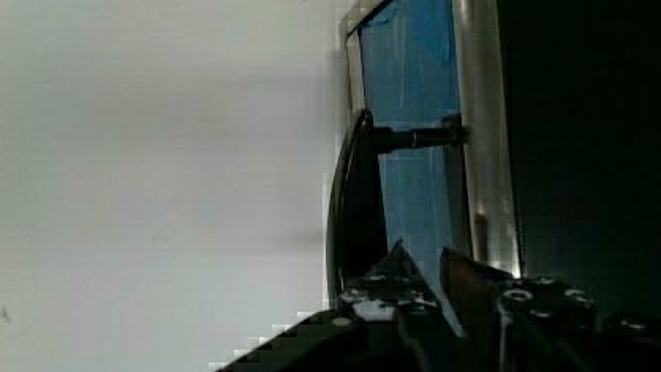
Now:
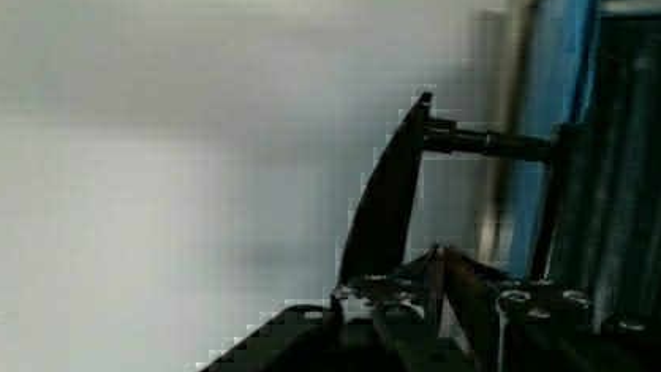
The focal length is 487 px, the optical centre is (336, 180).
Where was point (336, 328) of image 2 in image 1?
on the gripper
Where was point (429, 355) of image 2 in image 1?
on the gripper
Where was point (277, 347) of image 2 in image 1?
on the gripper
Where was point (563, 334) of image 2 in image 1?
on the gripper
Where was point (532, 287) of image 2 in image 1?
on the gripper
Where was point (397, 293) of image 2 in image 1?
on the gripper
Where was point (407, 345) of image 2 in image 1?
on the gripper
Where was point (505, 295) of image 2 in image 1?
on the gripper
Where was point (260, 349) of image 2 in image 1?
on the gripper
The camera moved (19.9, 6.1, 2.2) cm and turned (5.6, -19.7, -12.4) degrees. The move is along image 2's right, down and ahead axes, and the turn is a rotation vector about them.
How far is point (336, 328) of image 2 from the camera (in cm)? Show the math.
Same point in image 1: it moves with the camera, so can't triangulate
Depth ≈ 10.5 cm
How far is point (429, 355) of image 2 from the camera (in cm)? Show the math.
Same point in image 1: it moves with the camera, so can't triangulate
Depth ≈ 8.3 cm
